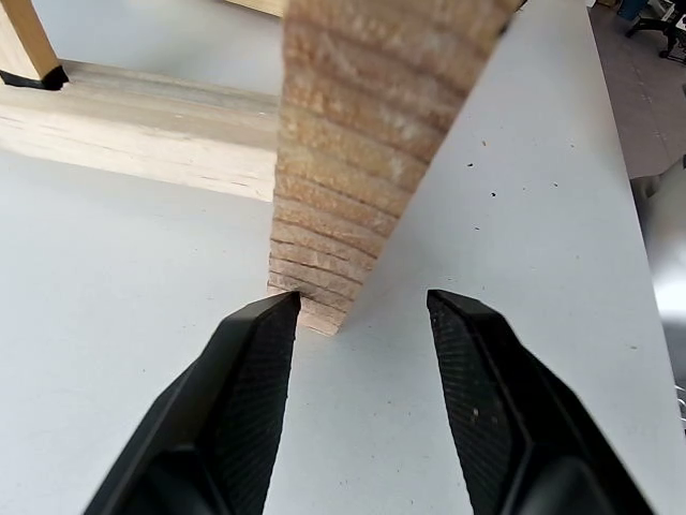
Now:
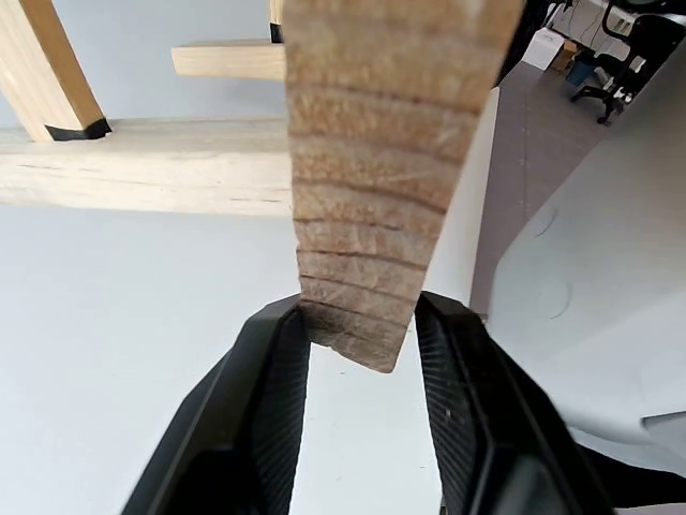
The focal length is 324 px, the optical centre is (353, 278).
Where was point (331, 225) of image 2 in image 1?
moved
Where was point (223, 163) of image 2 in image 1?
moved
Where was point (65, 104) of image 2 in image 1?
moved
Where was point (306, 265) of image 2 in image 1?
moved
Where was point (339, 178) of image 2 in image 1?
moved
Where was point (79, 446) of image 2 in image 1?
[124, 304]
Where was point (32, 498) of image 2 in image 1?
[50, 372]
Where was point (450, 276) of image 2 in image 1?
[587, 136]
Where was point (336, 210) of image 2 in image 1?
moved
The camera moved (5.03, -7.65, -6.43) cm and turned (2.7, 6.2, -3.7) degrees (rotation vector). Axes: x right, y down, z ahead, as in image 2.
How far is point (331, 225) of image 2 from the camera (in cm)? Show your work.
In image 1: it moved, so can't triangulate
Estimated depth: about 6.8 cm
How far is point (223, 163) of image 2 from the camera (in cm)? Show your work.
In image 1: it moved, so can't triangulate
Estimated depth: about 10.8 cm
